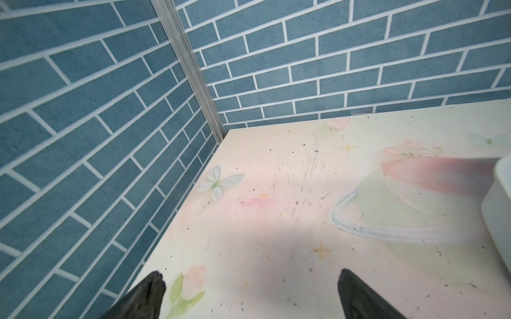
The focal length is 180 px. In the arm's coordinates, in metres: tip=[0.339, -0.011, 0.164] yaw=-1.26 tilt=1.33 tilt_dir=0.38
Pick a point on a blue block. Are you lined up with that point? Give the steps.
Blue block: pixel (41, 168)
Spot straight below the gripper: below the picture
Gap right in the picture ≈ -0.290 m
Gap up in the picture ≈ 0.148 m
Picture right, in the arm's axes = (cos(yaw), sin(yaw)) = (cos(-1.26), sin(-1.26)) = (0.306, -0.952)
Picture up, in the arm's axes = (-sin(yaw), cos(yaw)) = (0.952, 0.306)
Move = gap right × picture right + gap up × picture up = -0.290 × (0.306, -0.952) + 0.148 × (0.952, 0.306) = (0.052, 0.321) m
Target = tip + move = (0.339, -0.011) + (0.052, 0.321) = (0.391, 0.310) m
Distance to move = √(0.052² + 0.321²) = 0.325 m
Lined up (within 0.02 m)? 0.325 ≥ 0.02, so no
